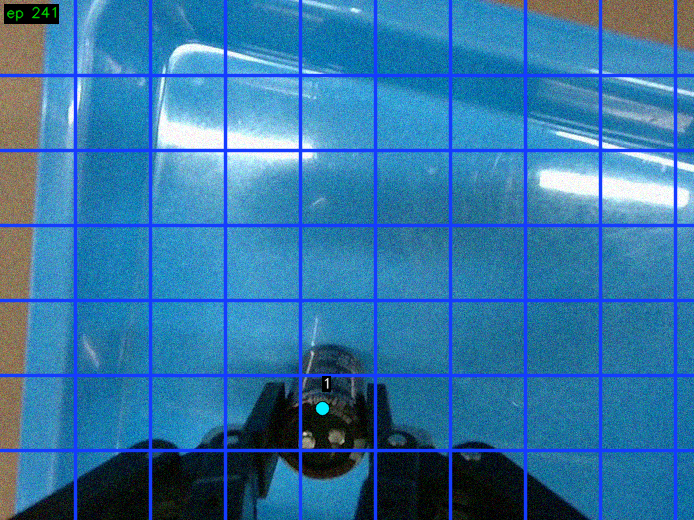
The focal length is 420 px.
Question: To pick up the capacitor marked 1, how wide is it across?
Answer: about 27 millimetres

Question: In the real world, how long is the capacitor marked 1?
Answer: about 51 millimetres

